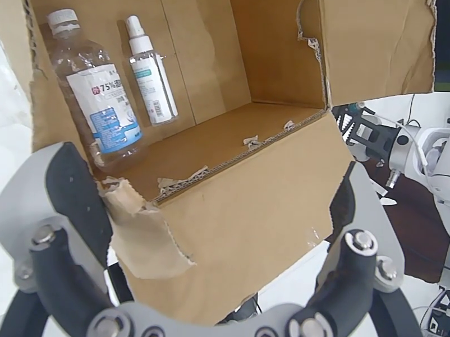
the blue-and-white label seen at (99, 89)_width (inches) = 1.9
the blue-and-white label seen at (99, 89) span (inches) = 3.6
